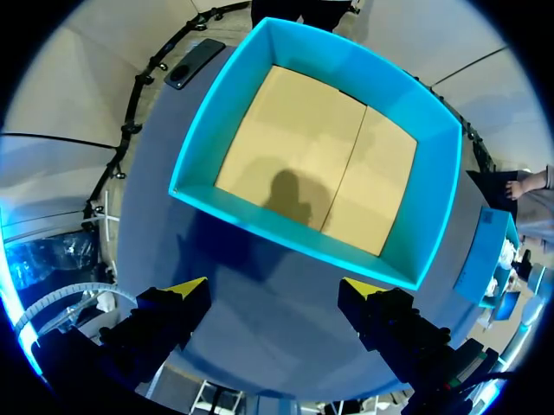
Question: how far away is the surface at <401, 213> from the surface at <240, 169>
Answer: About 32.9 centimeters apart.

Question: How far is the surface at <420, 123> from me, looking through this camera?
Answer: Around 23.9 centimeters.

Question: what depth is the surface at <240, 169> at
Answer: Its depth is about 32.0 centimeters.

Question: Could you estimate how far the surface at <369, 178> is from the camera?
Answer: Roughly 31.5 centimeters.

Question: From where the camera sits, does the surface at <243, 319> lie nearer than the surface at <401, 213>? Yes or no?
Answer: no

